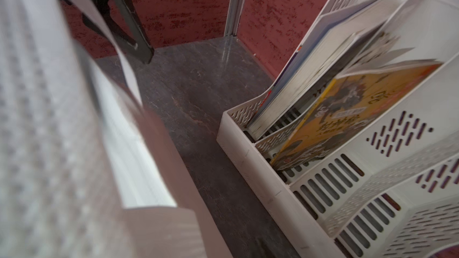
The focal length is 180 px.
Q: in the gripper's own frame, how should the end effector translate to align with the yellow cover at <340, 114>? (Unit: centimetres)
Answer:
Right 18.5 cm, up 1.4 cm
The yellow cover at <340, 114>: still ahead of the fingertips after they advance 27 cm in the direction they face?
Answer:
No
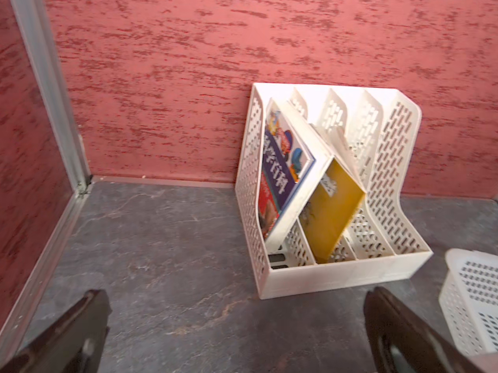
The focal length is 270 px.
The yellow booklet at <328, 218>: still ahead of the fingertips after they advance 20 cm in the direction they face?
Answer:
Yes
